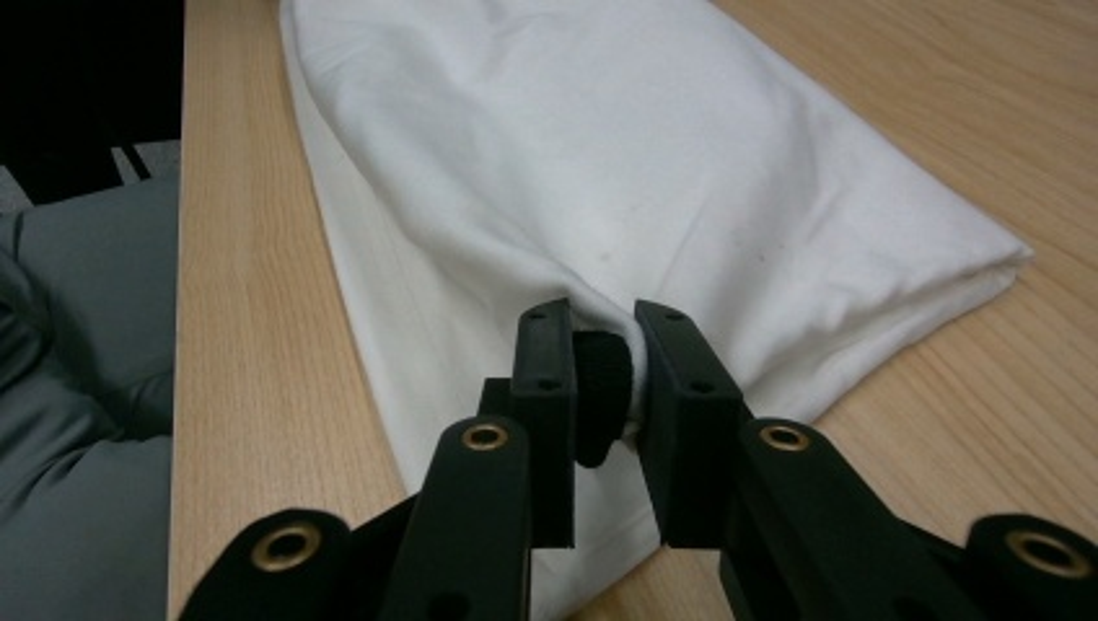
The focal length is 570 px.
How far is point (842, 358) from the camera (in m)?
0.138
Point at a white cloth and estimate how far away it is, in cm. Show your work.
Pixel: (581, 148)
Opposite edges: (333, 247), (897, 150)
Size in the image = sqrt((897 - 333)^2 + (247 - 150)^2) = 572 px
Real size: about 19.1 cm
Distance = focal length * real size / size in the image = 570 * 19.1 / 572 = 19.0 cm
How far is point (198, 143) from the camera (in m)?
0.226
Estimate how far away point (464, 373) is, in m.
0.137
